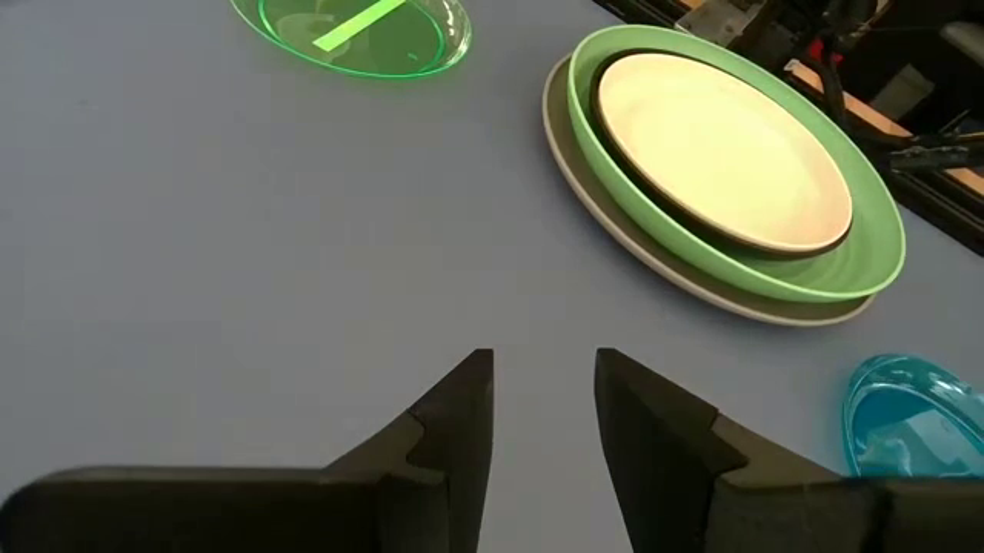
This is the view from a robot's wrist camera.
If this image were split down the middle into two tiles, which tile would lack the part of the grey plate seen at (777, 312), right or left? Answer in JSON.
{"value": "left"}
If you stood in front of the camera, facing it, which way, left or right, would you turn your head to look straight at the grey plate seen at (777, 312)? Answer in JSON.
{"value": "left"}
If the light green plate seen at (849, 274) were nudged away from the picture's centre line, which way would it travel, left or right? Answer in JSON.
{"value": "right"}
